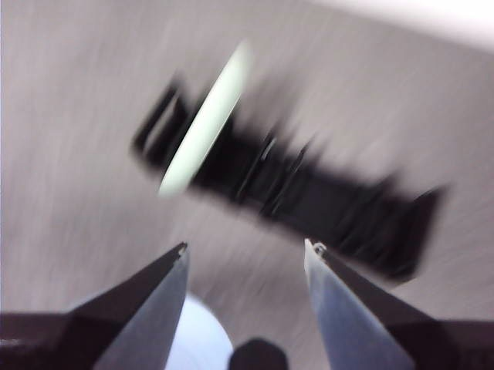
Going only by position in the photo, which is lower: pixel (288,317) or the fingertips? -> In the photo, pixel (288,317) appears lower than the fingertips.
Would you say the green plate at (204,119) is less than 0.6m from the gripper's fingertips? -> Yes
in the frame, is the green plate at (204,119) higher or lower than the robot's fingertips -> The green plate at (204,119) is higher in the frame.
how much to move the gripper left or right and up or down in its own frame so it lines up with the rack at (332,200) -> Move the gripper 0.116m to the right and 0.133m down.
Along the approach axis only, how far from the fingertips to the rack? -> Close to 0.346m.
